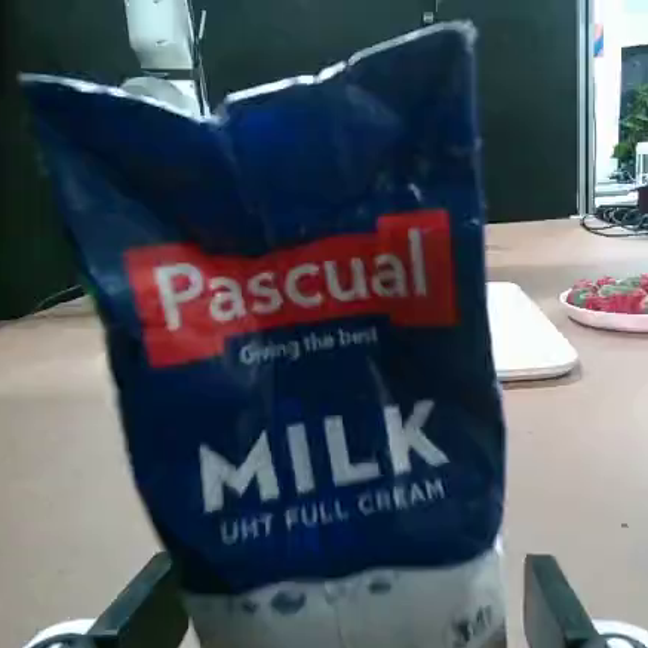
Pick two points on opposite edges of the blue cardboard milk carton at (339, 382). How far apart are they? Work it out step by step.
Actual size ≈ 6.5 cm
Opposite edges: (120, 410), (492, 363)
Size in the image = √((492 - 120)² + (410 - 363)²) = 375 px
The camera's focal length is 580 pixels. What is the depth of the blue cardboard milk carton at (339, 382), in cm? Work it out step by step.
Distance from the camera = focal length × actual size / size in the image = 580 × 6.5 / 375 = 10.1 cm
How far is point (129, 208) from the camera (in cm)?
9.0
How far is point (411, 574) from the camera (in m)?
0.108
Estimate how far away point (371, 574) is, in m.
0.107
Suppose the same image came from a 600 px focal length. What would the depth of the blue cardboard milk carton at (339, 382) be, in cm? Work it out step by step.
Distance from the camera = focal length × actual size / size in the image = 600 × 6.5 / 375 = 10.4 cm
